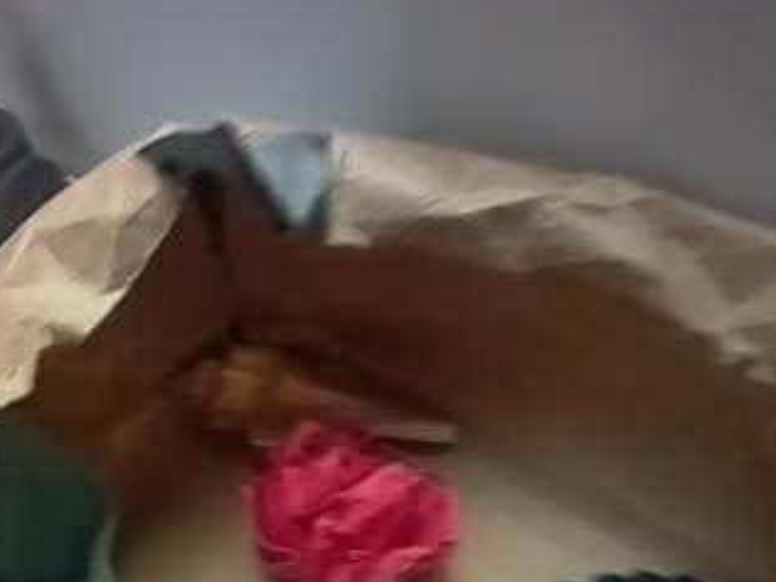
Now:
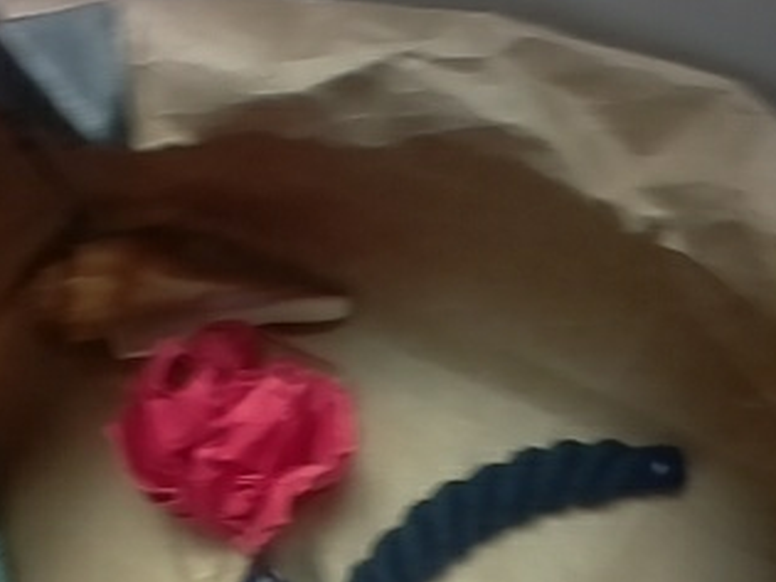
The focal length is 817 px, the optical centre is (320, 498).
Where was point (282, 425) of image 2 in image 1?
[395, 507]
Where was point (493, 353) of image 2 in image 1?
[585, 489]
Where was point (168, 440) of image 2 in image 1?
[295, 505]
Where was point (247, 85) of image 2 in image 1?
[421, 205]
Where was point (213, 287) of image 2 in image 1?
[341, 399]
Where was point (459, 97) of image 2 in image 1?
[589, 236]
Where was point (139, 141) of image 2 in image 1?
[328, 236]
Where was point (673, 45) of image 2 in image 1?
[767, 221]
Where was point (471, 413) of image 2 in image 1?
[560, 540]
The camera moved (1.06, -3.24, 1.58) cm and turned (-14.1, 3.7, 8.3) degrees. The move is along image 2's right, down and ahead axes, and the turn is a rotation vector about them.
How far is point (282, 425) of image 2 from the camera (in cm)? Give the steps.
Match in image 1: (395, 507)
Lens distortion: small
With the camera's turn undone = (395, 507) rotated by (14.1, -3.7, -8.3) degrees = (329, 296)
Disparity in y = 296 - 425 = -129 px
Pixels from centre = 296 - 498 = -202 px
Depth = (focal length * move down - pixels from centre * move ahead) / disparity = (817 * (-3.24) - (-202) * 1.58) / (-129) = (-2647.08 - (-319.16)) / (-129) = -2327.92 / (-129) = 18.0 cm
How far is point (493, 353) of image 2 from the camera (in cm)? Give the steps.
Match in image 1: (585, 489)
Lens distortion: small
With the camera's turn undone = (585, 489) rotated by (14.1, -3.7, -8.3) degrees = (518, 250)
Disparity in y = 250 - 353 = -103 px
Pixels from centre = 250 - 498 = -248 px
Depth = (focal length * move down - pixels from centre * move ahead) / disparity = (817 * (-3.24) - (-248) * 1.58) / (-103) = (-2647.08 - (-391.84)) / (-103) = -2255.24 / (-103) = 21.9 cm
